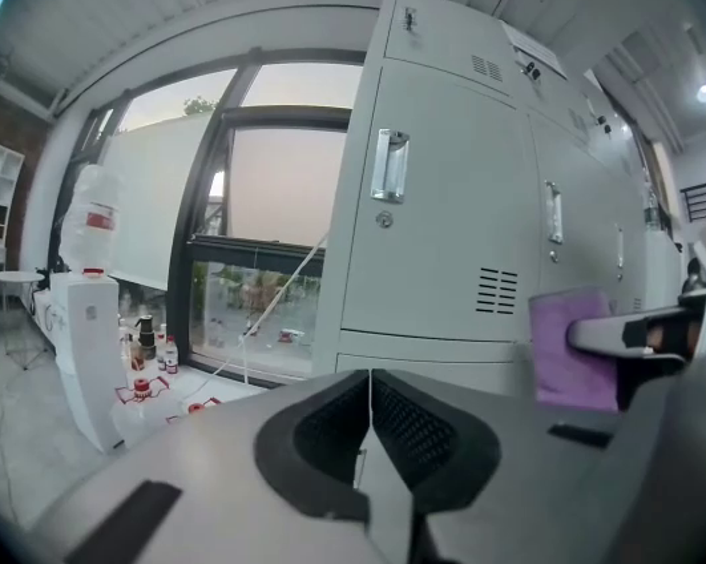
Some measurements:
Give me the depth of point 380,105. Measure in inches. Format: JSON
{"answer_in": 9.0}
Which of these two is further from the camera: point 194,174, point 505,313? Format: JSON
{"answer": "point 194,174"}
How distant is point 481,264 from point 505,313, in inches? Format: JSON
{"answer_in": 3.2}
